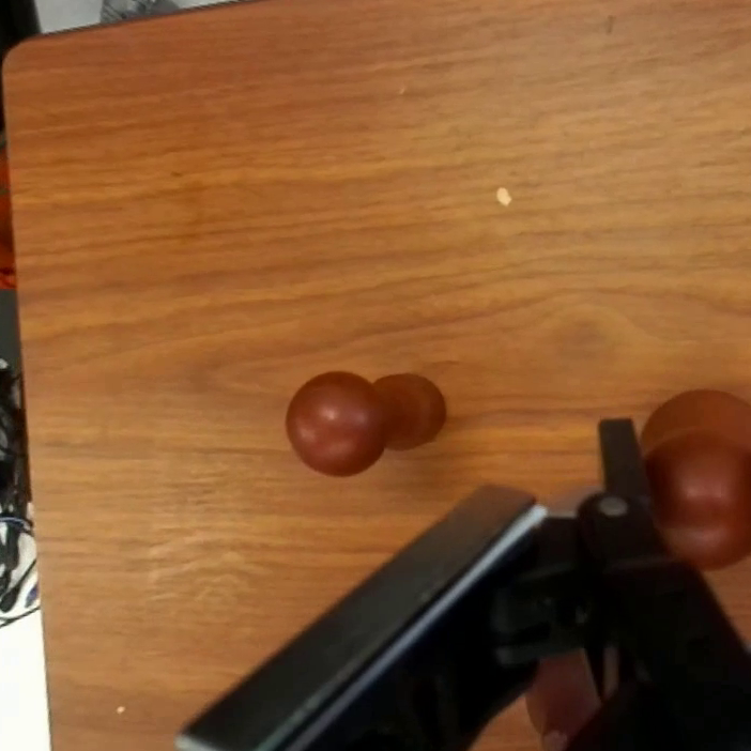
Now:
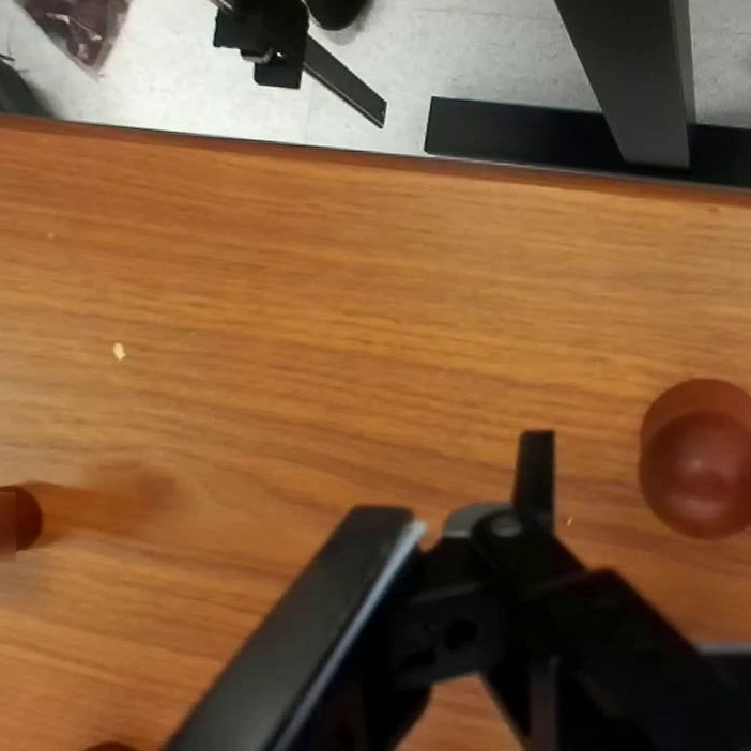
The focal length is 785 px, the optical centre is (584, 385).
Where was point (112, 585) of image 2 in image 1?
[538, 458]
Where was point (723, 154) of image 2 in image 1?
out of view
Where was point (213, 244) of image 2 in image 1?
[594, 49]
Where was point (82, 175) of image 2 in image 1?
[429, 14]
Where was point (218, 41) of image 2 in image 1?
out of view
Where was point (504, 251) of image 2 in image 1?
out of view
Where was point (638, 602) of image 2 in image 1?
on the gripper
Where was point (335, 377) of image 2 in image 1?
out of view
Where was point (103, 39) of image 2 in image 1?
hidden
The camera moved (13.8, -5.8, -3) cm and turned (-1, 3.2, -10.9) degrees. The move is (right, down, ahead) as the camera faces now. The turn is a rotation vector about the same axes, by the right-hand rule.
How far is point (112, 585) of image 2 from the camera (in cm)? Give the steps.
Match in image 1: (538, 458)
Lens distortion: small
Corrected for the turn = (538, 458) rotated by (1, -3.2, 10.9) degrees = (482, 430)
Shift in x = 482 − 112 = 370 px
Pixels from centre = 482 − 584 = -102 px
Depth = (focal length × move right − pixels from centre × move ahead) / shift = (785 × 13.8 − (-102) × (-3)) / 370 = (10833 − 306) / 370 = 10527 / 370 = 28.5 cm
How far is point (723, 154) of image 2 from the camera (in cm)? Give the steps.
Match in image 1: out of view, so can't triangulate
Depth by eye ≈ 94.6 cm
